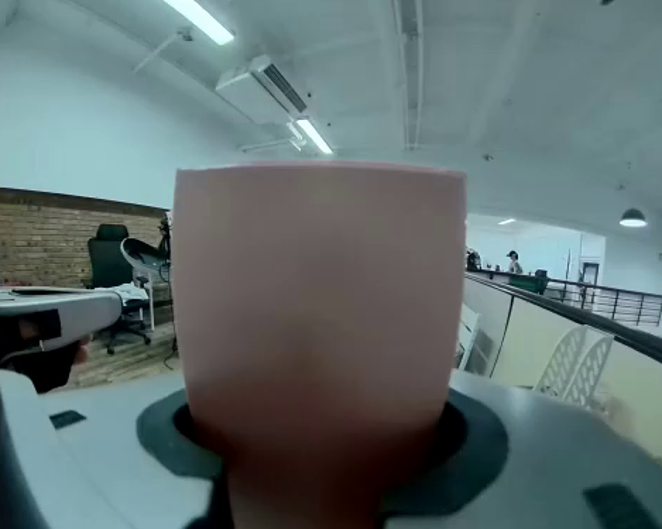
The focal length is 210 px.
Tell me the distance from the viewpoint to the point at (315, 93). (Unit: m) Number only. 2.59
Please report the distance between the lens and the point at (151, 357). (Unit: m) Number only. 1.42
Hey, which is nearer the camera, the point at (143, 229) or the point at (352, 120)? point at (143, 229)
Are the camera and the point at (206, 112) separated by more than 1 m? yep
